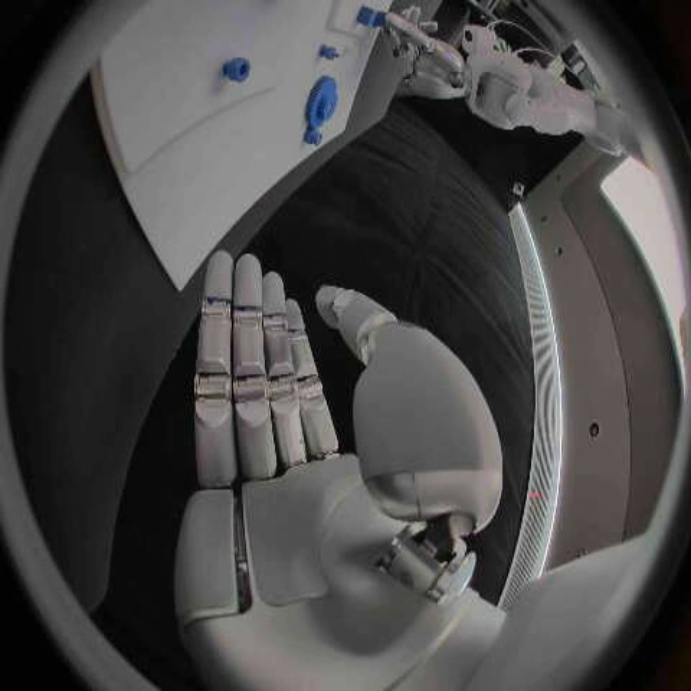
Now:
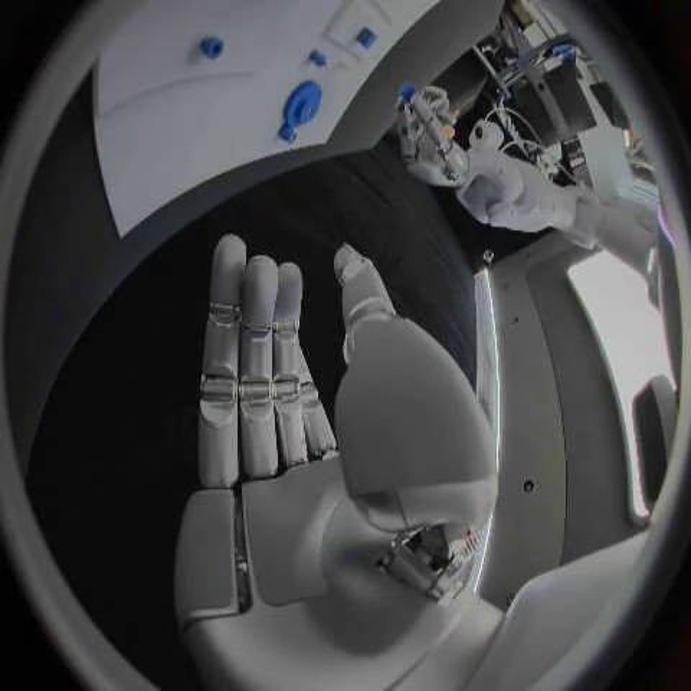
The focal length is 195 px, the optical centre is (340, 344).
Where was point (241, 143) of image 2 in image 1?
[275, 159]
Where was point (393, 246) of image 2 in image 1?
[424, 209]
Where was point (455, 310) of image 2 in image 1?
[497, 256]
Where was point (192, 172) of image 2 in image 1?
[236, 202]
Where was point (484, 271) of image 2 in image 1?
[517, 206]
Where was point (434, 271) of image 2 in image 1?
[468, 222]
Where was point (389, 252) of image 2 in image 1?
[421, 216]
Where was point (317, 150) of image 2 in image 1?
[338, 141]
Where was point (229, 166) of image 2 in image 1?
[268, 185]
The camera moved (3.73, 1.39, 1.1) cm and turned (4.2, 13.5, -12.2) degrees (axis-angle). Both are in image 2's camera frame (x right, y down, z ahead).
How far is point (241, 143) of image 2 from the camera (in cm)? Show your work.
In image 1: (275, 159)
Lens distortion: too large to triangulate
Depth ≈ 17.1 cm
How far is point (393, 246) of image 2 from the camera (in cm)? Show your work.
In image 1: (424, 209)
Lens distortion: too large to triangulate
Depth ≈ 123.3 cm
